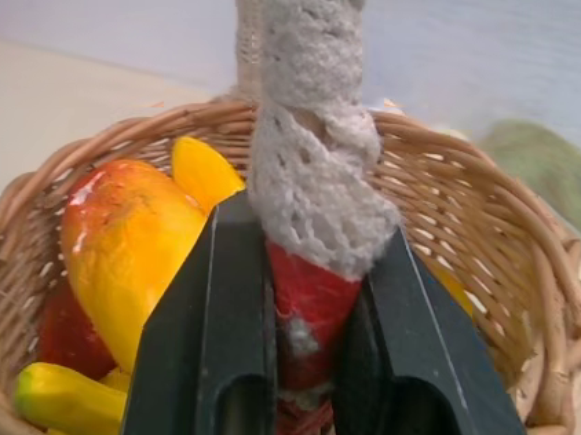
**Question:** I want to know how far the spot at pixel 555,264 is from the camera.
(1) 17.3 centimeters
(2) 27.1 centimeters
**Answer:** (1)

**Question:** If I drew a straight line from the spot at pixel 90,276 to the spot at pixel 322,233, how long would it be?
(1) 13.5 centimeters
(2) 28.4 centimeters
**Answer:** (1)

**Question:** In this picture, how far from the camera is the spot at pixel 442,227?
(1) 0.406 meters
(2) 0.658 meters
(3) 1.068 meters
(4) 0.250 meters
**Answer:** (4)

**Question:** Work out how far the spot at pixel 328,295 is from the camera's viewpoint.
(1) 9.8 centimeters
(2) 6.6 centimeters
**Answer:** (2)

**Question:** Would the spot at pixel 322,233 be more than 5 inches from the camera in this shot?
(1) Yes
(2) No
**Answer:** (2)

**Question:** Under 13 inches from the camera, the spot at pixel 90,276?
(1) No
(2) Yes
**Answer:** (2)

